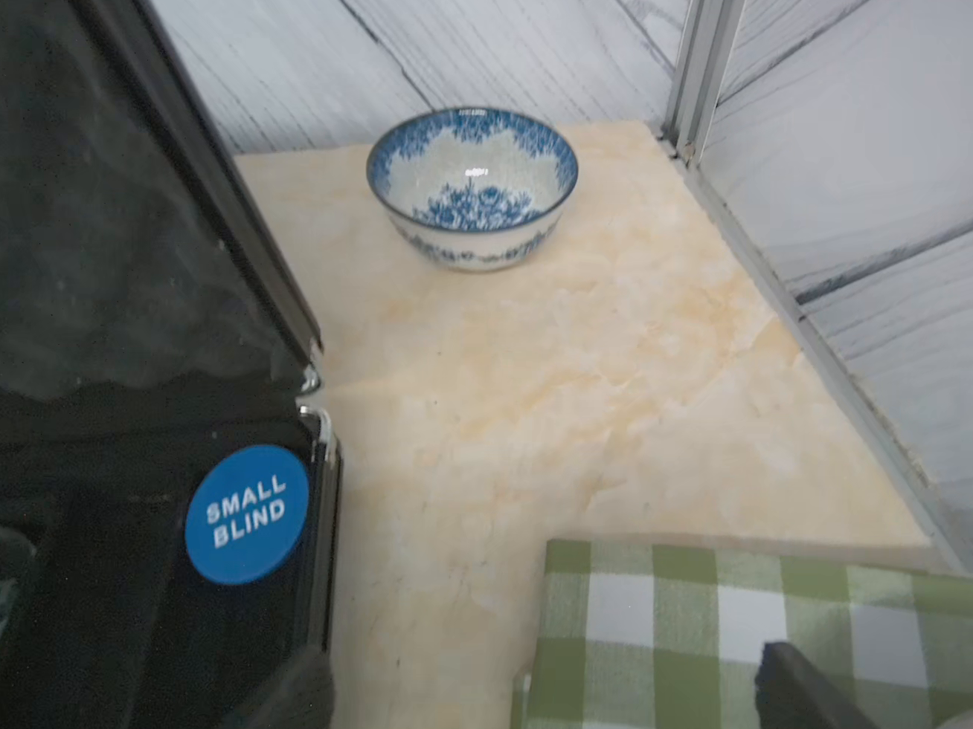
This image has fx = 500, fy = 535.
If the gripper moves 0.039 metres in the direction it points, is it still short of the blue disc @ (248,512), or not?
Yes
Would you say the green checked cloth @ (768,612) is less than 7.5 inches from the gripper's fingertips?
Yes
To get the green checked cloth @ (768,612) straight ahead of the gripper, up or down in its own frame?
down
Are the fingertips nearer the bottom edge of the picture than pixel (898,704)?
No
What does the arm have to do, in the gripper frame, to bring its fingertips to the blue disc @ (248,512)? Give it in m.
left 0.11 / down 0.04 / forward 0.08
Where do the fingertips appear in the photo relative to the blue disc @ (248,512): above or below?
Below
